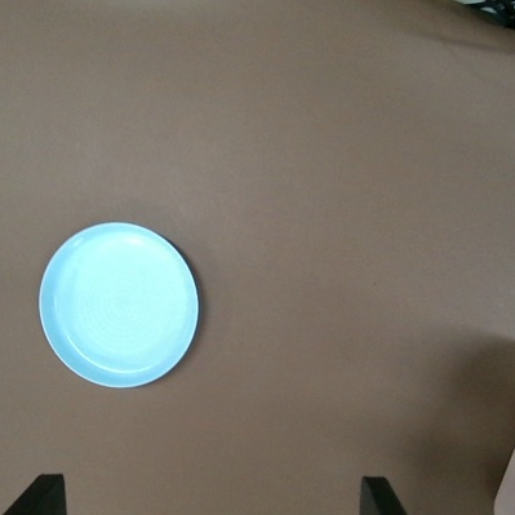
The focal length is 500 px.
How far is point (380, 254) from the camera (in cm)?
54.3
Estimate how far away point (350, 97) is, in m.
0.53
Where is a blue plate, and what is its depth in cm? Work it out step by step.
Position in the image: (120, 324)
Edges: (119, 222), (119, 387)
Span in pixels = 387 - 222 = 165 px
Actual span ≈ 18.6 cm
Distance from the camera = focal length × actual span / span in pixels = 500 × 18.6 / 165 = 56.4 cm
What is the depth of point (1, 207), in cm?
58.4
